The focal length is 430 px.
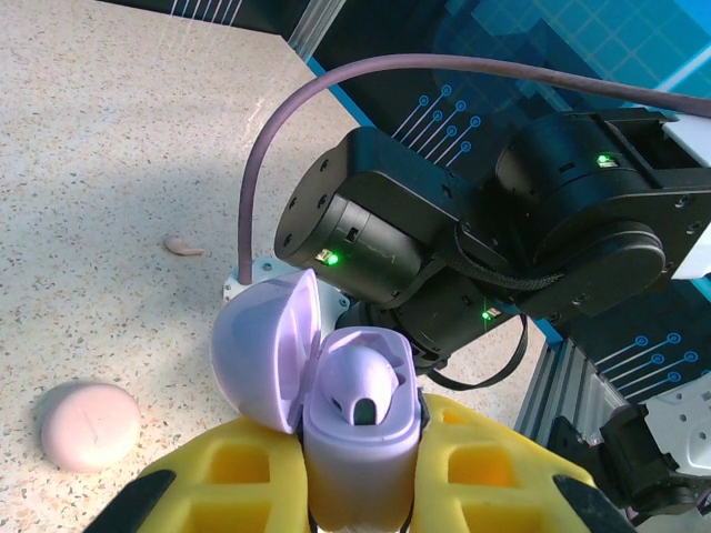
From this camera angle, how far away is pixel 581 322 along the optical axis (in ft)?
2.395

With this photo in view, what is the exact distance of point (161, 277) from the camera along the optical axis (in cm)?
34.5

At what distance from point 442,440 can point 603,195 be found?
5.03 inches

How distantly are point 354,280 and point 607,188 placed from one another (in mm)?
105

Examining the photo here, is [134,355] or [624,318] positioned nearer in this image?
[134,355]

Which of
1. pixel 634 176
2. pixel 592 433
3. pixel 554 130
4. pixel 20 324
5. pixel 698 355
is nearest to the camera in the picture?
pixel 634 176

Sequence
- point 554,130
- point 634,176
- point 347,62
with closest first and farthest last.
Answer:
point 634,176 → point 554,130 → point 347,62

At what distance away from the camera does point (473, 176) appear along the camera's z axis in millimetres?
753

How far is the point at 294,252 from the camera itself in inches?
7.09

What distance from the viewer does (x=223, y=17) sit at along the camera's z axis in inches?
26.37

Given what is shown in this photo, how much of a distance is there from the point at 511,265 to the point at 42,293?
0.292 metres

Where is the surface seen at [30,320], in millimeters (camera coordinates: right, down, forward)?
(-205, 34, 270)

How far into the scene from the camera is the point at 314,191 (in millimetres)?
188

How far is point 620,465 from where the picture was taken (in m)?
0.421

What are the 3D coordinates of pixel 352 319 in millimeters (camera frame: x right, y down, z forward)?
(-2, 32, 257)

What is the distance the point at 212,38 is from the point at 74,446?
1.938 ft

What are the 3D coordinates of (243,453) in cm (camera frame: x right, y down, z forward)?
(-1.8, 3.1, 7.1)

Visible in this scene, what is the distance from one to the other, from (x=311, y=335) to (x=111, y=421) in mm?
219

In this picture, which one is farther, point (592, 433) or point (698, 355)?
point (698, 355)

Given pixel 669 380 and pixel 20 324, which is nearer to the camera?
pixel 20 324

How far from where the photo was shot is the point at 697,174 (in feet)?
0.534

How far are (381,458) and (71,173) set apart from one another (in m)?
0.384

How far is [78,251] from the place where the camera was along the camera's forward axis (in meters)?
0.315
